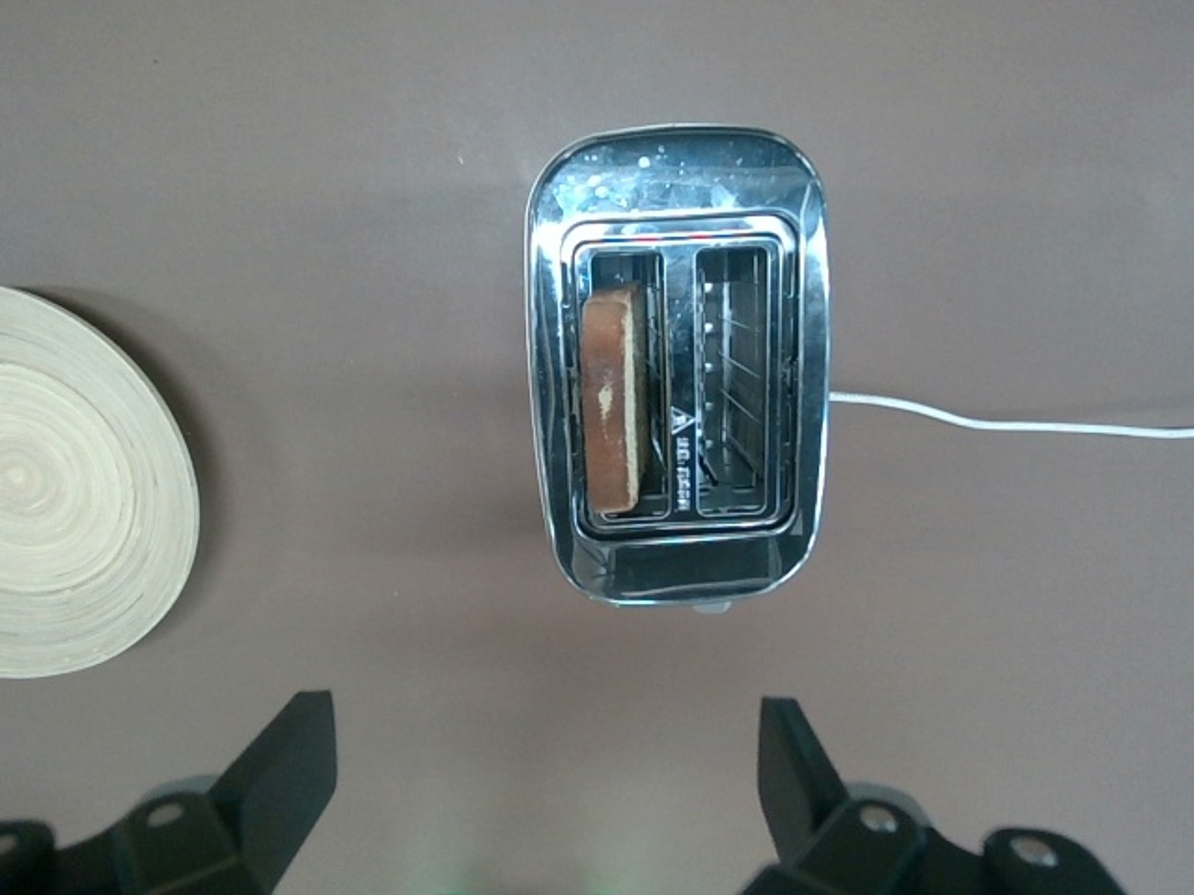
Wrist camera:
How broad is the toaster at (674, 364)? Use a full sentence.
The toaster at (674, 364) measures 6.1 inches across.
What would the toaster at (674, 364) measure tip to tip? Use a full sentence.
Along its longest axis, the toaster at (674, 364) measures 9.7 inches.
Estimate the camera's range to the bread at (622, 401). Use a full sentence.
The distance between the camera and the bread at (622, 401) comes out to 12.5 inches.
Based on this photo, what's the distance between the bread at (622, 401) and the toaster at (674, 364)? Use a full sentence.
The bread at (622, 401) and the toaster at (674, 364) are 2.4 inches apart.
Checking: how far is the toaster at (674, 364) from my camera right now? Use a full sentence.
Relative to the camera, the toaster at (674, 364) sits at a depth of 14.4 inches.
